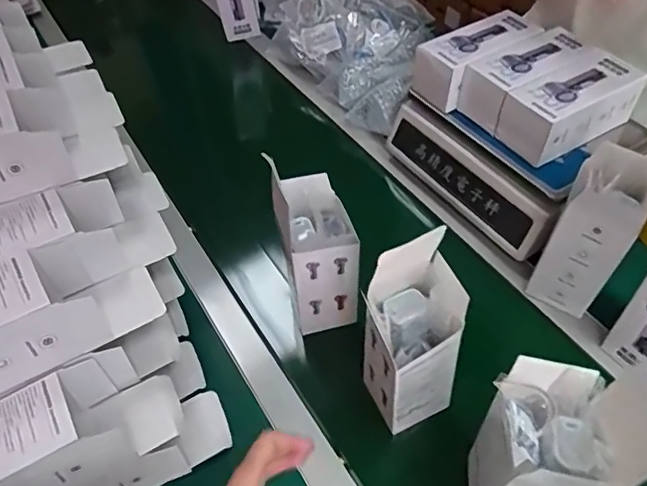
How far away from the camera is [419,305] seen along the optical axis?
0.494 metres

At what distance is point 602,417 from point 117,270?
0.452 meters

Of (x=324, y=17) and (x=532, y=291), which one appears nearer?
(x=532, y=291)

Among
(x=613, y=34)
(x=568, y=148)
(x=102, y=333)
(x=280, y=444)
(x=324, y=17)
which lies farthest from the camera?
(x=324, y=17)

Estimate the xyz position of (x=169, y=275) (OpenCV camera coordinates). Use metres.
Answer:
(-0.181, 0.038, 0.627)

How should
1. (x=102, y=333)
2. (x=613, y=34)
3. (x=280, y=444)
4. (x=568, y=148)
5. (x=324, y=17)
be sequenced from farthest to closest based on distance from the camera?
1. (x=324, y=17)
2. (x=613, y=34)
3. (x=568, y=148)
4. (x=102, y=333)
5. (x=280, y=444)

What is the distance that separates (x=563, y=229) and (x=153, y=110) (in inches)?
44.35

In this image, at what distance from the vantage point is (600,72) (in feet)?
2.154

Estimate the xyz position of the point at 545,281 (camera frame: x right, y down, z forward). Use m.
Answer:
(0.264, 0.046, 0.644)

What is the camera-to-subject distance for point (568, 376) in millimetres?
425

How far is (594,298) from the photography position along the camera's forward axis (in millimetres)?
620

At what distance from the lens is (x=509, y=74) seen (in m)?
0.662

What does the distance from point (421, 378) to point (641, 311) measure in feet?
0.791

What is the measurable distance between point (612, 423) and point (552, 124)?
0.347 meters

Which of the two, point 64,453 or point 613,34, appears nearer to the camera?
point 64,453

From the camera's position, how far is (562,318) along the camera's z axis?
0.659 metres

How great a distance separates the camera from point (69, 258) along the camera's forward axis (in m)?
0.507

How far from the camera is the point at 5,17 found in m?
0.642

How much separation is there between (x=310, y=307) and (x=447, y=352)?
0.631 feet

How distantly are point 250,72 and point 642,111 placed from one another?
0.767 m

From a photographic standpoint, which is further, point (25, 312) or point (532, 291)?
point (532, 291)

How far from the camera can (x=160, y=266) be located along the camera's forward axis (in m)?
0.620

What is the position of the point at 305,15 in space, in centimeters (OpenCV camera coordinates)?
(-3.1, -39.6, 93.0)
